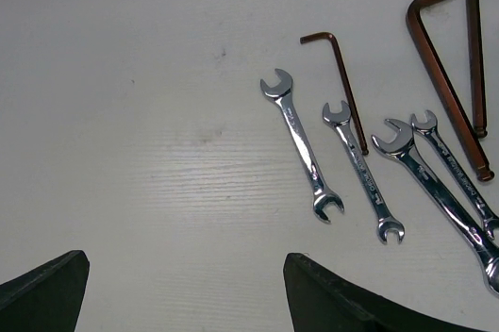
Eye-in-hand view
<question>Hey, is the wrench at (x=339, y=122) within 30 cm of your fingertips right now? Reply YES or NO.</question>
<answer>YES</answer>
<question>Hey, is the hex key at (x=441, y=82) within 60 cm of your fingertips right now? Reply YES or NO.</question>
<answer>YES</answer>
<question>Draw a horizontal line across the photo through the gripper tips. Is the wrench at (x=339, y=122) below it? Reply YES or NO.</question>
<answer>NO</answer>
